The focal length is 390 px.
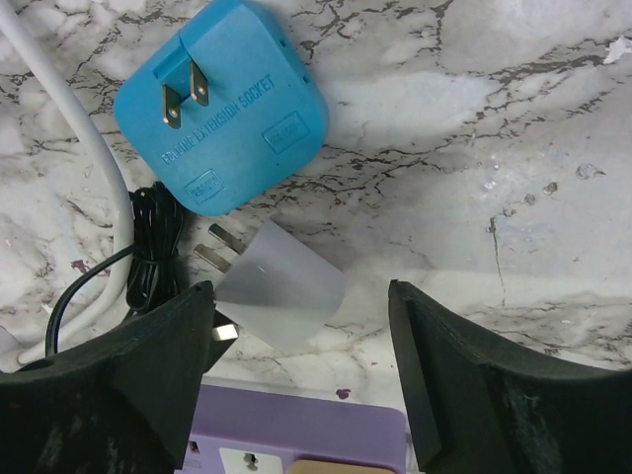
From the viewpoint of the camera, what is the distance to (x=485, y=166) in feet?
0.451

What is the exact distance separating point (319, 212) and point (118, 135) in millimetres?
87

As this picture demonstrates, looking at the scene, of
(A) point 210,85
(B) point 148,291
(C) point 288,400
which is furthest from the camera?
(C) point 288,400

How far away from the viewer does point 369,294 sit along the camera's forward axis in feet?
0.572

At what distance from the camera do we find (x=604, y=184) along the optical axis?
0.134 meters

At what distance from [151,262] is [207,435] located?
0.102m

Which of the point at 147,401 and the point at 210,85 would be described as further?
the point at 210,85

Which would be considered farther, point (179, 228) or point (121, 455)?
point (179, 228)

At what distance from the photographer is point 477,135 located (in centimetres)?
13.3

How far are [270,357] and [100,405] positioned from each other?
0.139m

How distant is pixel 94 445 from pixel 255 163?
9.1 centimetres

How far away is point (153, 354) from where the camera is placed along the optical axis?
0.094m

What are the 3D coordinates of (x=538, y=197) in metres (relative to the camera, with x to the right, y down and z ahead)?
(0.080, -0.015, 0.140)

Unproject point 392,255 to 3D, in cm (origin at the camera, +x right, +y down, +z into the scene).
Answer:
(3.1, 0.6, 16.2)

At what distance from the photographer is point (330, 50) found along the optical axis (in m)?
0.127

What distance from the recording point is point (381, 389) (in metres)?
0.205

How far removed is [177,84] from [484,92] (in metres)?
0.100

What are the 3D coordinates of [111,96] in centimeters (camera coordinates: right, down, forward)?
(-7.9, -5.5, 14.6)

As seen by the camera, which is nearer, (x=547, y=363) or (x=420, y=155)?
(x=547, y=363)

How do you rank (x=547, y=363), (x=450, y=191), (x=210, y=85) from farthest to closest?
(x=450, y=191)
(x=210, y=85)
(x=547, y=363)

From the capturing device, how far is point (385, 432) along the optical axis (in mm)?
200

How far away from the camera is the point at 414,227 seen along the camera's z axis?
0.505ft

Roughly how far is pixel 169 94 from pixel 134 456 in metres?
0.103
